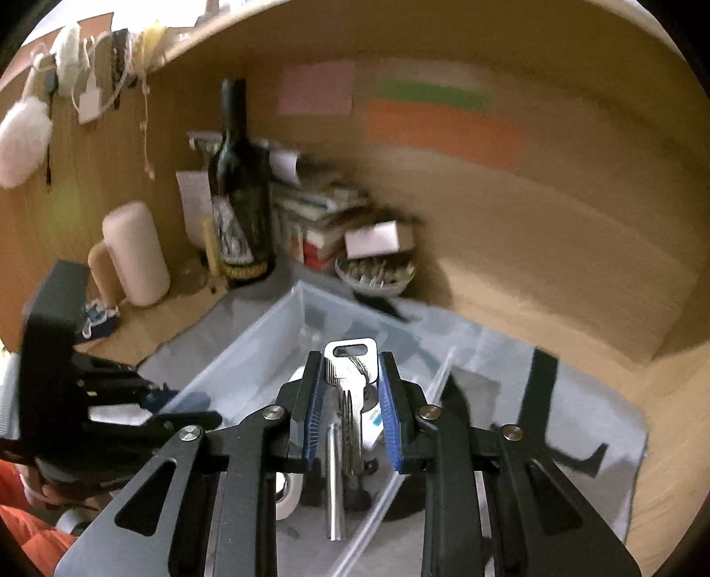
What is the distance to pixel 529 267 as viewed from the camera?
29.7 centimetres

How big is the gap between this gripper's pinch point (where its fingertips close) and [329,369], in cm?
1.1

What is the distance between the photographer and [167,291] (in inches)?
14.63

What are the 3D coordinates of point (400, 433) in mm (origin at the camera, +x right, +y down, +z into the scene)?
(15, 40, 71)

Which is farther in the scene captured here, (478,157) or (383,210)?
(383,210)

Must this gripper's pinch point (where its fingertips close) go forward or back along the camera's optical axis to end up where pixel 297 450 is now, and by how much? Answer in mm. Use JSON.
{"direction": "back", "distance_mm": 63}

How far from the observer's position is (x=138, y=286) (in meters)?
0.32

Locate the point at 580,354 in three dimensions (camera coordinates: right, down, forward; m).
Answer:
(0.341, 0.088, 0.289)

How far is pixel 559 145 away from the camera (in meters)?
0.20

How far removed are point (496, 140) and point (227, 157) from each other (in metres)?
0.31

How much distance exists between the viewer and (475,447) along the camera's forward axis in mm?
66

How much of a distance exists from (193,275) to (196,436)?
0.42m

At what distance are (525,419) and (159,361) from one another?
1.382ft

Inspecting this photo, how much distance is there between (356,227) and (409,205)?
0.295 ft

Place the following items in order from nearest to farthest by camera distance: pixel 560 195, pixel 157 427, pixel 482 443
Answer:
pixel 482 443, pixel 157 427, pixel 560 195

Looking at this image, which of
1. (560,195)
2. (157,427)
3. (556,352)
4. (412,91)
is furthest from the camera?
(556,352)

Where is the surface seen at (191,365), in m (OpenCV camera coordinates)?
(-0.178, 0.080, 0.267)

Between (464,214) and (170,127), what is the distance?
1.500ft

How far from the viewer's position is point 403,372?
0.857ft

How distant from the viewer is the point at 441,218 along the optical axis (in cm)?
34.2

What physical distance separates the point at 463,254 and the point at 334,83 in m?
0.31

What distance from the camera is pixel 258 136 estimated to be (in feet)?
1.45

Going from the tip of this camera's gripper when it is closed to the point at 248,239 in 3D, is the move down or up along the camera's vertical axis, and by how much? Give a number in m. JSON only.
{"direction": "up", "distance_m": 0.102}

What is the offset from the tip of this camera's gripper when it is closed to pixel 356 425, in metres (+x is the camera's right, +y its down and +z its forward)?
(0.003, 0.020, -0.020)

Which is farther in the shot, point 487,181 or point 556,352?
point 556,352

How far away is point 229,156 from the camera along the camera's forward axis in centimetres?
25.4

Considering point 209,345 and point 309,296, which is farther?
point 209,345
